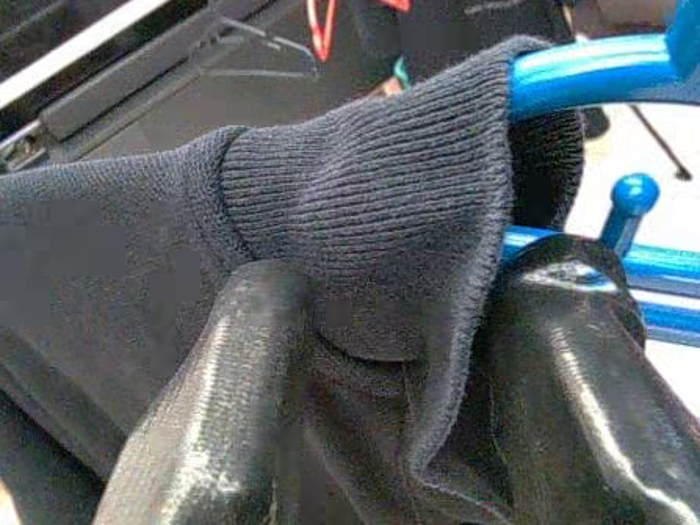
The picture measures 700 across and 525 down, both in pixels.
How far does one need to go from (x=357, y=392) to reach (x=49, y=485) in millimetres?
146

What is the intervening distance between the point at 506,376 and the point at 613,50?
0.134 feet

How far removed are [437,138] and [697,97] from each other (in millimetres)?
31

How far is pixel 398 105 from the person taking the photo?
0.084m

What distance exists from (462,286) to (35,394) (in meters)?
0.152

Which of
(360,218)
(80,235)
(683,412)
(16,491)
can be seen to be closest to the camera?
(683,412)

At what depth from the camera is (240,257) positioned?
10.9 cm

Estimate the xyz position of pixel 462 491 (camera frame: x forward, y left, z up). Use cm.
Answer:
(10.3, -1.8, -3.7)

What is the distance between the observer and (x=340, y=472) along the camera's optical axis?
0.131 metres

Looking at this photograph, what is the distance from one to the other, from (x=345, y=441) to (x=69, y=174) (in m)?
0.078

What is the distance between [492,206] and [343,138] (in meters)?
0.026

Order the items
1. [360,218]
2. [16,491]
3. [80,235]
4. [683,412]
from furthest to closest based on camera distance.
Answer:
1. [16,491]
2. [80,235]
3. [360,218]
4. [683,412]

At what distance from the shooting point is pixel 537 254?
0.277ft

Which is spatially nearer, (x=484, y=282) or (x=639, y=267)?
(x=484, y=282)

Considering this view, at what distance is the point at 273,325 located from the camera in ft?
0.255

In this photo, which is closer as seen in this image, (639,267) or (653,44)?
(653,44)

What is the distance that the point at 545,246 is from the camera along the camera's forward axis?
85 millimetres

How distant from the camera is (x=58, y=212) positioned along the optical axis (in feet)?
0.443

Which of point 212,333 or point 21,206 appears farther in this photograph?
point 21,206

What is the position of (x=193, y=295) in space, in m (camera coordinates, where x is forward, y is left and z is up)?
(0.124, 0.031, -0.006)

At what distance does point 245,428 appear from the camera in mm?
61

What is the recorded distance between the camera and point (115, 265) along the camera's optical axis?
133 millimetres

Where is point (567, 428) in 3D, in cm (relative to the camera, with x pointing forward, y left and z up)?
(6.3, -2.1, -1.6)
